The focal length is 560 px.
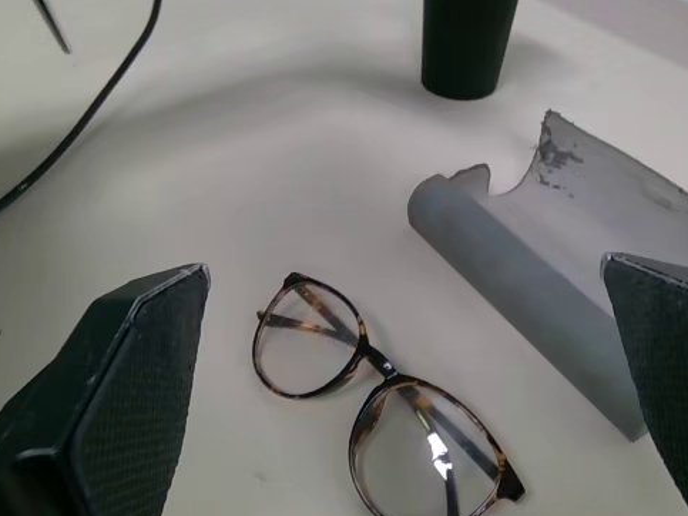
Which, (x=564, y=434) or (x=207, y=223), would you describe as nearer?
(x=564, y=434)

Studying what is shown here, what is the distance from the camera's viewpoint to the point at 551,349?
23.8 centimetres

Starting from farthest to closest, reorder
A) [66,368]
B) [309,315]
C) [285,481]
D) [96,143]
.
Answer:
[96,143] → [309,315] → [285,481] → [66,368]

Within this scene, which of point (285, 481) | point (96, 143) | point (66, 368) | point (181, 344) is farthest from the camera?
point (96, 143)

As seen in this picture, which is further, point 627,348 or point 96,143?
point 96,143

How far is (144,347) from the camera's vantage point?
73mm

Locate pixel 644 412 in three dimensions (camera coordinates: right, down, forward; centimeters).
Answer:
(4.8, 2.5, 8.9)

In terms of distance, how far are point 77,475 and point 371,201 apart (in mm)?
271

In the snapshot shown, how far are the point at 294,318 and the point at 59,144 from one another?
0.212 meters

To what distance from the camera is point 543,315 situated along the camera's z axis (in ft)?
0.791

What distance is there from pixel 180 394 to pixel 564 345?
189mm

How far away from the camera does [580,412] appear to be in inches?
8.68

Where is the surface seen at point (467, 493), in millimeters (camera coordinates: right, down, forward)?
(43, 81, 194)

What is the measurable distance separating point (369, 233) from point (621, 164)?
13.4 centimetres

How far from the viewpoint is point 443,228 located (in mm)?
280

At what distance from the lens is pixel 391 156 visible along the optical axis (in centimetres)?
35.7

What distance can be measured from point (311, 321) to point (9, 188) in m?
0.201

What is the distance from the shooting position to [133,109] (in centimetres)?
38.7

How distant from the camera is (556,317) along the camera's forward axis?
23.7cm

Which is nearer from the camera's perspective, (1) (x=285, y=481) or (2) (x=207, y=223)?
(1) (x=285, y=481)

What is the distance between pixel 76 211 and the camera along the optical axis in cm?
30.4

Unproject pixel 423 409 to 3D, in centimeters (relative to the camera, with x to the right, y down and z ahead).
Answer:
(3.1, 5.8, 21.8)
